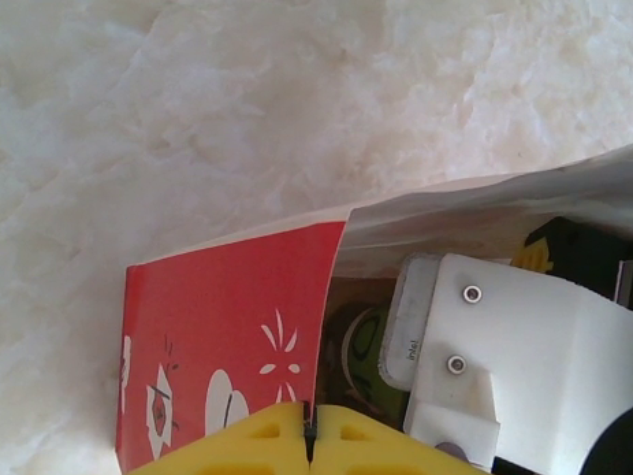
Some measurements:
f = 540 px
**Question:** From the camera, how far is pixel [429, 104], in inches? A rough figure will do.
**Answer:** About 17 inches

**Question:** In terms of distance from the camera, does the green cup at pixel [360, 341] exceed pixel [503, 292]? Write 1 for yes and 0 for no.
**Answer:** 1

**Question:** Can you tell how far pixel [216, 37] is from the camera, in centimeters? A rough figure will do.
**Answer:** About 37 centimeters

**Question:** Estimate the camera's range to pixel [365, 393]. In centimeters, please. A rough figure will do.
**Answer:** About 29 centimeters

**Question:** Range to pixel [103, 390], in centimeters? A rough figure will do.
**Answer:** About 32 centimeters

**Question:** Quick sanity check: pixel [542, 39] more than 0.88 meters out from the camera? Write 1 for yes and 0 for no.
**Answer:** 0

